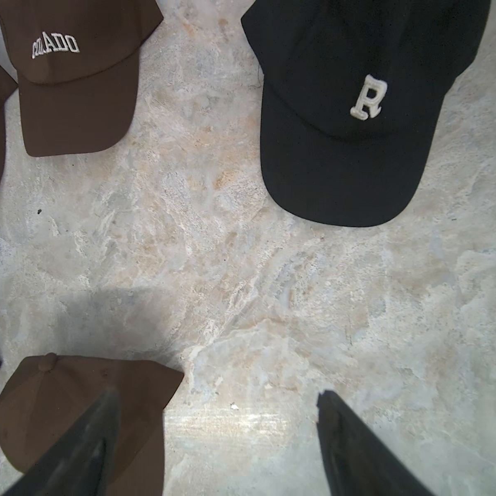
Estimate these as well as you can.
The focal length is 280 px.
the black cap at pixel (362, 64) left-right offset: Right 0.115m.
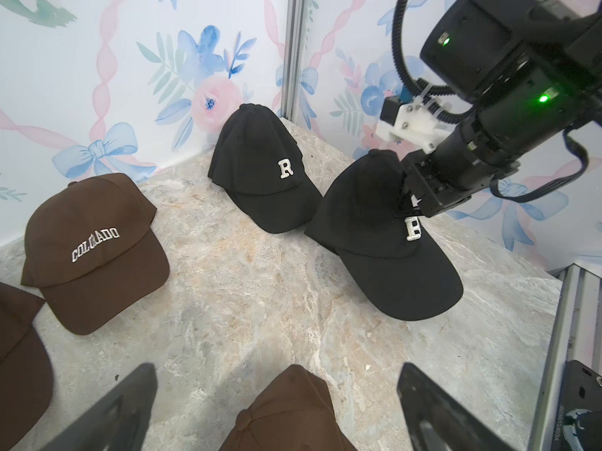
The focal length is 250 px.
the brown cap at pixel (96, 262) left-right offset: Left 0.257m.
